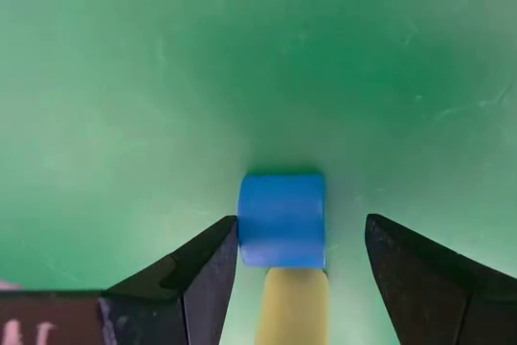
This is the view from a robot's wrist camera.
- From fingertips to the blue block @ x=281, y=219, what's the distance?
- 0.8 cm.
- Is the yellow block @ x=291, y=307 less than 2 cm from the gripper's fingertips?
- No.
